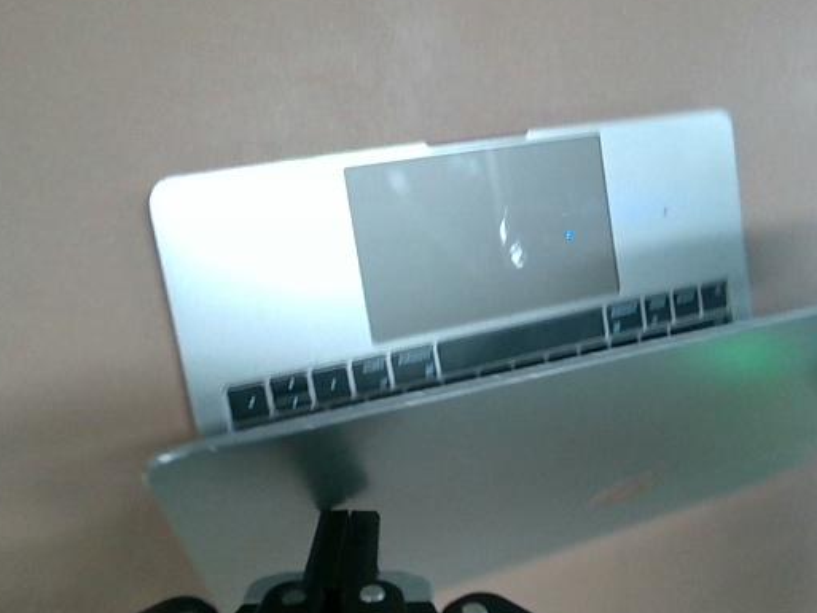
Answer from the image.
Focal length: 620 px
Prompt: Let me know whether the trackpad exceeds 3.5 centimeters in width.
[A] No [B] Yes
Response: B

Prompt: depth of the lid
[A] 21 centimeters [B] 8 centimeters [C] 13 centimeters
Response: A

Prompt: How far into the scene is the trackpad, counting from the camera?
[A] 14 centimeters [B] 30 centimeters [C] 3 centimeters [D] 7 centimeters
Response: B

